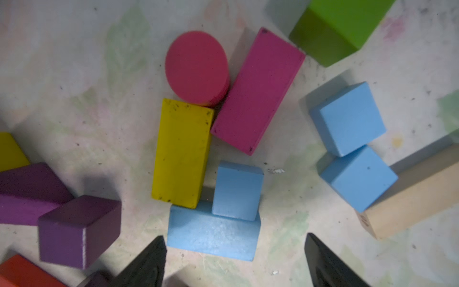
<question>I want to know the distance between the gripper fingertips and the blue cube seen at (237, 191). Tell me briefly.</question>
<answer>Something like 3 cm.</answer>
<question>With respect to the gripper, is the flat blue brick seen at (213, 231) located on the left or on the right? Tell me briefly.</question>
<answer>Looks like left.</answer>
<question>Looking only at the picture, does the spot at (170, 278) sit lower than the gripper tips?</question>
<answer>Yes.</answer>
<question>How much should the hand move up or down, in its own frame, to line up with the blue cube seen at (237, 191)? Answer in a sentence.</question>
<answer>The gripper should go 2 cm up.</answer>
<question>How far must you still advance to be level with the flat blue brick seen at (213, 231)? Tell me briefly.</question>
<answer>Close to 1 cm.</answer>
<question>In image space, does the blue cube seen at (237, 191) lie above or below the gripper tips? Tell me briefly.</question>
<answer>The blue cube seen at (237, 191) appears above the gripper tips in the image.</answer>
